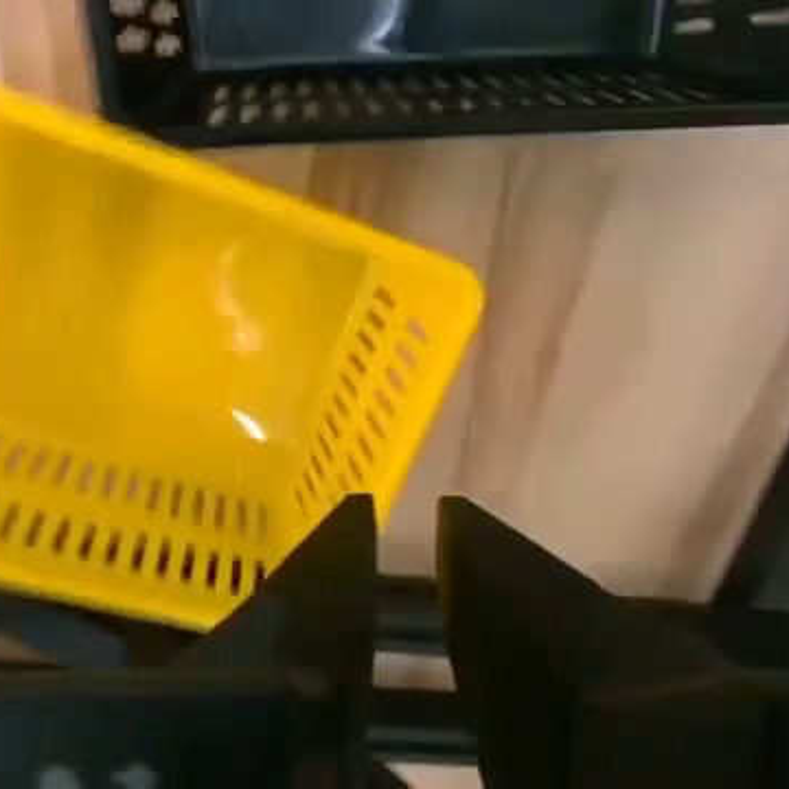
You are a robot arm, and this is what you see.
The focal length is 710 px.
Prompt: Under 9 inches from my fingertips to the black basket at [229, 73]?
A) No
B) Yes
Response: B)

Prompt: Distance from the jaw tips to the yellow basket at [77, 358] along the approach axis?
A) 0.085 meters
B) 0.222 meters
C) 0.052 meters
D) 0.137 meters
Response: D)

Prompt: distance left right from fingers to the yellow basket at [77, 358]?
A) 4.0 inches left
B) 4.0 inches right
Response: A)

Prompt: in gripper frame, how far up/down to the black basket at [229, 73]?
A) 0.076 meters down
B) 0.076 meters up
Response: B)

